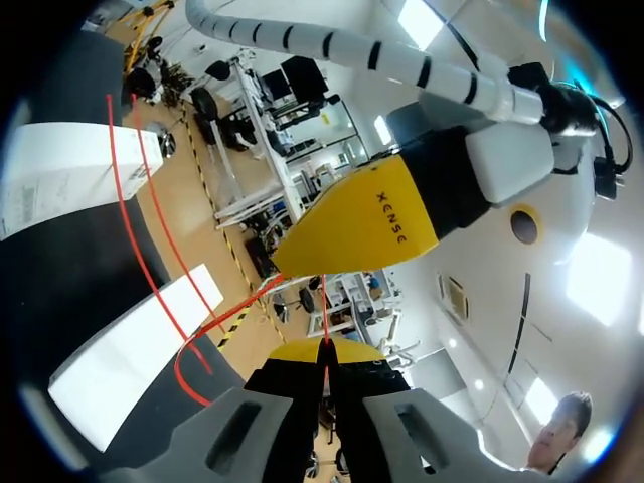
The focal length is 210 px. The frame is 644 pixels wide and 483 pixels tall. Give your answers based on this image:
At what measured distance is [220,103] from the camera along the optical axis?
2.39 m

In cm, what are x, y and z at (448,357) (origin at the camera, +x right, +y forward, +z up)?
(323.5, 443.8, -298.1)

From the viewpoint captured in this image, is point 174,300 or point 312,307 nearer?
point 174,300

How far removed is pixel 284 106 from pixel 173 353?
3.13 m

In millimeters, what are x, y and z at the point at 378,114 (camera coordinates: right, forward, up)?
(1090, 3781, 2797)

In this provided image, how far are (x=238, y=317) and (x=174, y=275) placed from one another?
68.3 centimetres

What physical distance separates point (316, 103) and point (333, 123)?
275.4 cm

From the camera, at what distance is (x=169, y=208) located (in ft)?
3.93

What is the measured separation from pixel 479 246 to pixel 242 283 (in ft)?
9.34

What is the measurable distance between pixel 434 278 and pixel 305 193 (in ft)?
10.93

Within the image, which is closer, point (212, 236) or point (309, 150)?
point (212, 236)

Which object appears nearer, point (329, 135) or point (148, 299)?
point (148, 299)

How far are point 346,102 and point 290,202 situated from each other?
492.1 cm

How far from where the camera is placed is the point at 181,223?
1.29 m

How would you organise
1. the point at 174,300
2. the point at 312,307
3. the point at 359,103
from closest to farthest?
the point at 174,300, the point at 312,307, the point at 359,103

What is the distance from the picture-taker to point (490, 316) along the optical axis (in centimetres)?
228.9

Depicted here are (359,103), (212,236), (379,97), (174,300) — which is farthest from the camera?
(359,103)

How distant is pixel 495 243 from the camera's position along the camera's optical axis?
6.255 feet

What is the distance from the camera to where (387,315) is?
249.1 cm

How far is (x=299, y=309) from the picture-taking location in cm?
295.4

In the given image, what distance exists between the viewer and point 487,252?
2121 mm

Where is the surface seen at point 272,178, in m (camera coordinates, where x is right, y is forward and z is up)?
(-1.119, 4.062, 1.373)

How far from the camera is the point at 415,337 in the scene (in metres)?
4.82
